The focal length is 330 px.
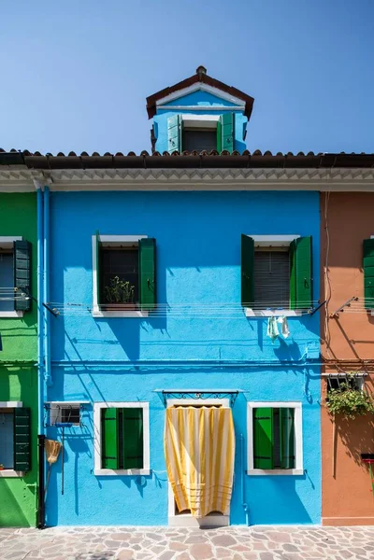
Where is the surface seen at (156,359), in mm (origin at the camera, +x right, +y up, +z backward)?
(-617, -1623, -6605)

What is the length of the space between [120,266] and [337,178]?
4.90 metres

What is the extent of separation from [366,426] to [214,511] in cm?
352

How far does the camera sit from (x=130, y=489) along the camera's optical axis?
21.1 feet

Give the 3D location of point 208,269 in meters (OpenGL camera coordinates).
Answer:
(0.44, 0.22, -6.79)

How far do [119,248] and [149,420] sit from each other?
360 cm

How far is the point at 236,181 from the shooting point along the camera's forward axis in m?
6.73

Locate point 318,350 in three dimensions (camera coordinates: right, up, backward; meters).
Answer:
(2.70, -1.45, -6.69)

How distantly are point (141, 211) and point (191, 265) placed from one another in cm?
155

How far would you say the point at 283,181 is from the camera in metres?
6.76

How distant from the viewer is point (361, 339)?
675 centimetres

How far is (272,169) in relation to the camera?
6.46 m

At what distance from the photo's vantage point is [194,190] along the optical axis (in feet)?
22.6

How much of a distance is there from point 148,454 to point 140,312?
9.28 ft

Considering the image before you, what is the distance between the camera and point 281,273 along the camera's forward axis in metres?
7.06

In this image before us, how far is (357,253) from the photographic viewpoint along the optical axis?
688 centimetres

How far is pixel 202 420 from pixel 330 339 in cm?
310

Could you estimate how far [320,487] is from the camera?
649cm
